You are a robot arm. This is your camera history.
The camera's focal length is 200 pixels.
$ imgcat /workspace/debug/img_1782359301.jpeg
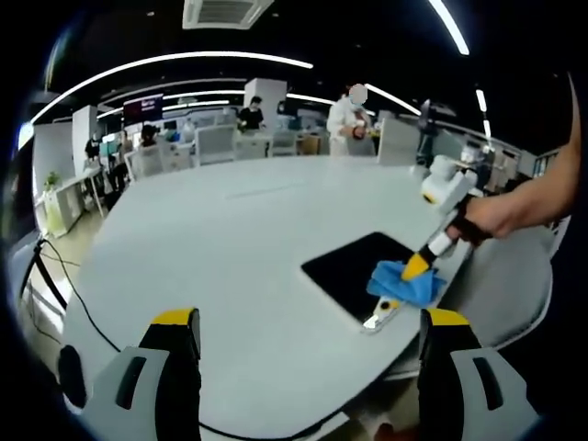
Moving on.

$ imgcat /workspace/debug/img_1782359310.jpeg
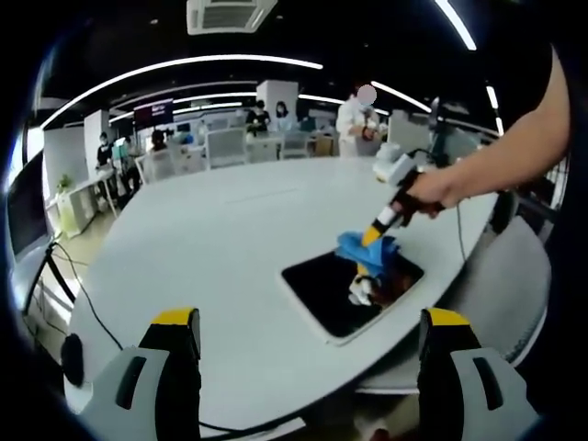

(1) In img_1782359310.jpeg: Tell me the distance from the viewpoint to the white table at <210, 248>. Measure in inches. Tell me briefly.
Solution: 15.3 inches, roughly.
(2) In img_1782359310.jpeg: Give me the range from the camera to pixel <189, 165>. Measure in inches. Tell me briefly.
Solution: Around 80.8 inches.
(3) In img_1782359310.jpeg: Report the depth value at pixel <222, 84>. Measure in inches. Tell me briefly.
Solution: Roughly 160.9 inches.
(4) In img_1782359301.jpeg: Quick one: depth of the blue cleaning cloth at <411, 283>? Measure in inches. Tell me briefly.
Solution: I'd estimate 10.3 inches.
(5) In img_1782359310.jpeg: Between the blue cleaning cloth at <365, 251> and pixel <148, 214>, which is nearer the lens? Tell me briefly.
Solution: Should be the blue cleaning cloth at <365, 251>.
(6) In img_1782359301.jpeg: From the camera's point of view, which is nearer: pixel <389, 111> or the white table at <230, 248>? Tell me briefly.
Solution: The white table at <230, 248>, I think.
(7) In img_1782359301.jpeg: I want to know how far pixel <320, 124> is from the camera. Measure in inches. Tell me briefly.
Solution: It's about 197.2 inches away.
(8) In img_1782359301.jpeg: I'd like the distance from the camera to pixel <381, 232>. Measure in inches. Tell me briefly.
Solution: The depth is 17.5 inches.
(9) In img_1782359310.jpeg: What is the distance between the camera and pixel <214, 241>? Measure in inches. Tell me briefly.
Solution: 16.3 inches, roughly.
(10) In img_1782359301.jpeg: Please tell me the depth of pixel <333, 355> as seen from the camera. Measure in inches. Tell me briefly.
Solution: It's 7.5 inches away.
